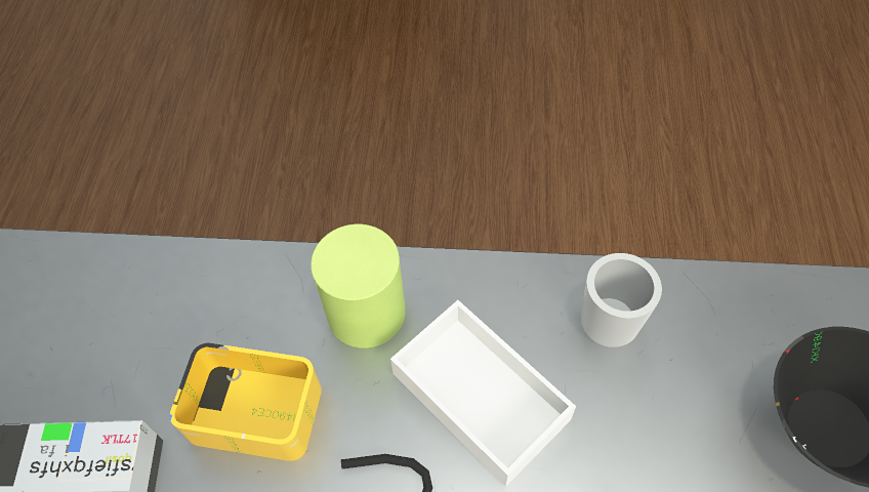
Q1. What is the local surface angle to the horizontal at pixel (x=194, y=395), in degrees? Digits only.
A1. 90

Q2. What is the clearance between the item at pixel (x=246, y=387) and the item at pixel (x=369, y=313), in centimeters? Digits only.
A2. 2.7

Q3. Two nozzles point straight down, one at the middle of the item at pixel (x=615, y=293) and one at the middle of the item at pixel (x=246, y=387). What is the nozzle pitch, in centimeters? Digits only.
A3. 20.9

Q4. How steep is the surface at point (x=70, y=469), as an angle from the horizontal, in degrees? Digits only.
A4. 0

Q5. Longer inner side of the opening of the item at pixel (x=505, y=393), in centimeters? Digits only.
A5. 8.2

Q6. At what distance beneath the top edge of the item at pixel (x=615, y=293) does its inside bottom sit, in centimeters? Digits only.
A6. 4.1

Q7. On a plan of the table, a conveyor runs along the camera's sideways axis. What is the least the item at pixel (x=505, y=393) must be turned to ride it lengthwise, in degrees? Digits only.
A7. 46

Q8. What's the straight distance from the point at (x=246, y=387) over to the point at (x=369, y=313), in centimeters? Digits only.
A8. 8.6

